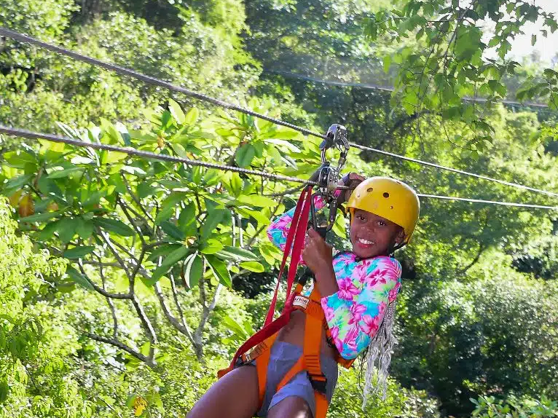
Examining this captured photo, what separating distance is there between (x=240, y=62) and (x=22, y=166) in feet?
50.2

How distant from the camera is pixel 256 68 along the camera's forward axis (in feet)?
65.2

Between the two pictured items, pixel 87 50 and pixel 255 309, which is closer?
pixel 255 309

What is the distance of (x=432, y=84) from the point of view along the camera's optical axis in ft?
16.1

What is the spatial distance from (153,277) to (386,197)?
1.50 m

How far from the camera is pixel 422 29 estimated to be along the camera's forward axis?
3965 mm

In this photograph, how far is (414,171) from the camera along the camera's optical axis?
1698cm

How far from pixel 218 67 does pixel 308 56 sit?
261 inches

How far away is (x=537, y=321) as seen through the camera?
1200 centimetres

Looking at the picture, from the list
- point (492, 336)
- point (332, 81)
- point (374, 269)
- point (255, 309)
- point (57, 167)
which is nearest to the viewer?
point (374, 269)

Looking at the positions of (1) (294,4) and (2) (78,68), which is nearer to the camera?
(2) (78,68)

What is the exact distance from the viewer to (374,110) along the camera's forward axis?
21636 millimetres

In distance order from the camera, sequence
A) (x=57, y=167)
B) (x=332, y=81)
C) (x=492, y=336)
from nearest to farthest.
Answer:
1. (x=57, y=167)
2. (x=492, y=336)
3. (x=332, y=81)

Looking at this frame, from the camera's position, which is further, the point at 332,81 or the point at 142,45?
the point at 332,81

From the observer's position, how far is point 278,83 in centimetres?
2097

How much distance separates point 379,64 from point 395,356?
1203 cm

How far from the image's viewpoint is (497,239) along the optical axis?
16.5 m

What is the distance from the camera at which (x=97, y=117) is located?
12329 mm

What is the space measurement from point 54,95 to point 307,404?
10.5 metres

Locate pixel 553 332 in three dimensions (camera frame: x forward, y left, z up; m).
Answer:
(11.60, -4.00, -1.79)

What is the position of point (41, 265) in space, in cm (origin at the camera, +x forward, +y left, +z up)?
(358, 107, -25)

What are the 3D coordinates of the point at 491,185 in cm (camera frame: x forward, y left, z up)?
(1676, -446, 50)

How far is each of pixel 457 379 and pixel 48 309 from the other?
33.8ft
